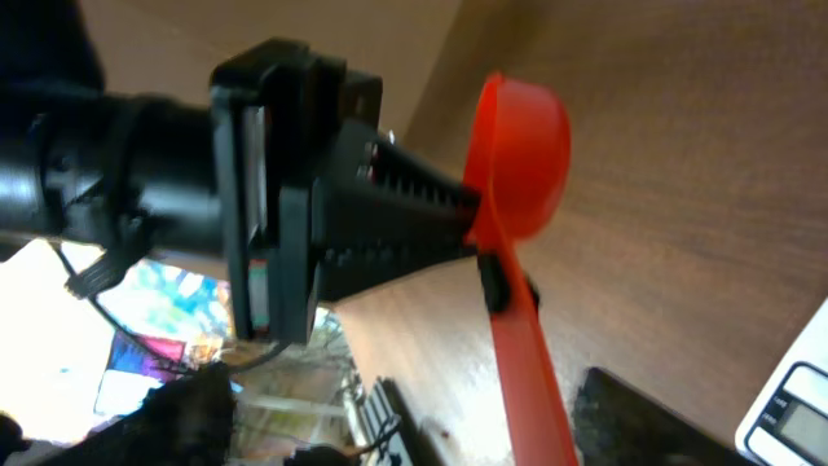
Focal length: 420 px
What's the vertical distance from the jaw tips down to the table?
246 mm
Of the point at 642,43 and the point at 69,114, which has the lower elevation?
The point at 642,43
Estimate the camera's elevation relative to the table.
297 mm
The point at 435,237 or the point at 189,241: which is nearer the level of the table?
The point at 435,237
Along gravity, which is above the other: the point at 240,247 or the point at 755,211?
The point at 240,247
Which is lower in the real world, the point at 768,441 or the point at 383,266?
The point at 768,441
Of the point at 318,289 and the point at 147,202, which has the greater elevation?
The point at 147,202
